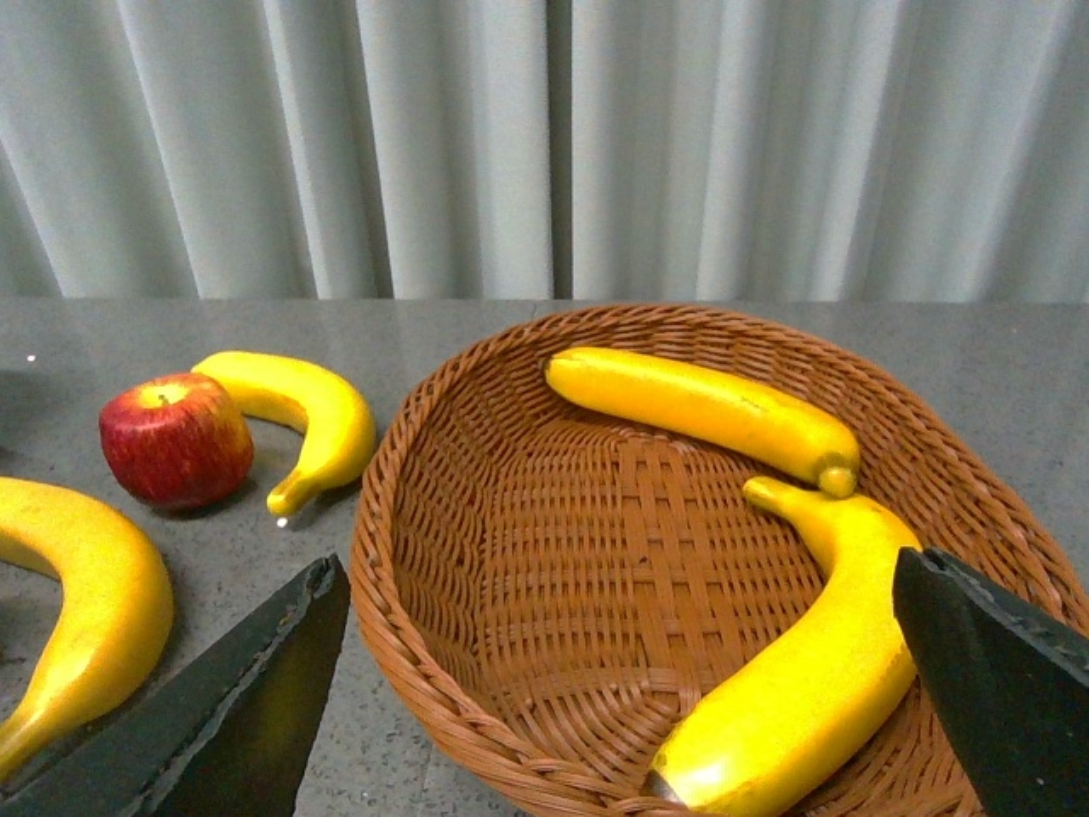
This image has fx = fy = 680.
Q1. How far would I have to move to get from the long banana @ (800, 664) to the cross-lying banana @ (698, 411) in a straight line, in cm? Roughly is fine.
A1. 18 centimeters

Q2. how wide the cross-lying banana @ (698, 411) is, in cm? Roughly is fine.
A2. 4 centimeters

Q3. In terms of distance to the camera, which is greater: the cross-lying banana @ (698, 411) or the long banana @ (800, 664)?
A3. the cross-lying banana

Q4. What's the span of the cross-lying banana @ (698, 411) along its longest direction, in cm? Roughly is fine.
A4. 18 centimeters

